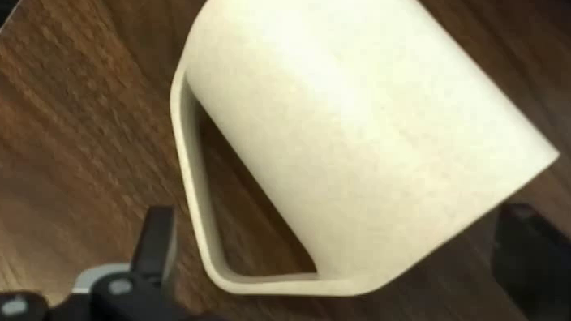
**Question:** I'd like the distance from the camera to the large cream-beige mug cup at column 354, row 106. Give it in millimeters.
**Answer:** ~158 mm

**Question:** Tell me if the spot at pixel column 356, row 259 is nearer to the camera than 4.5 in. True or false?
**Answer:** False

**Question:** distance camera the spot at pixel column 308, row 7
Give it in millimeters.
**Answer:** ~166 mm

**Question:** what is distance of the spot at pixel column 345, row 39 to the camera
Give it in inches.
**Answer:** ~6.4 in

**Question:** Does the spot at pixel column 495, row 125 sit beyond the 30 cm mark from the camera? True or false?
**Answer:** False

